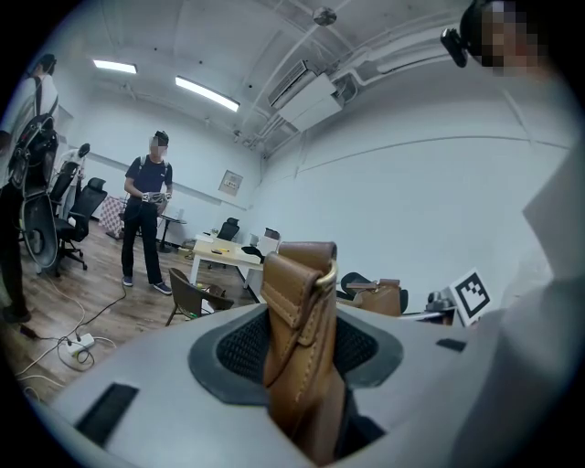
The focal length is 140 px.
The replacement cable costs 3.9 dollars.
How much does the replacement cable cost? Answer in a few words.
3.9 dollars
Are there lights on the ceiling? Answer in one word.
Yes
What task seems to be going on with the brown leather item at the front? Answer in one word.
Grasping
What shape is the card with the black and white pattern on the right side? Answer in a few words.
Square
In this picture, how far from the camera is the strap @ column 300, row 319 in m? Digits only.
0.07
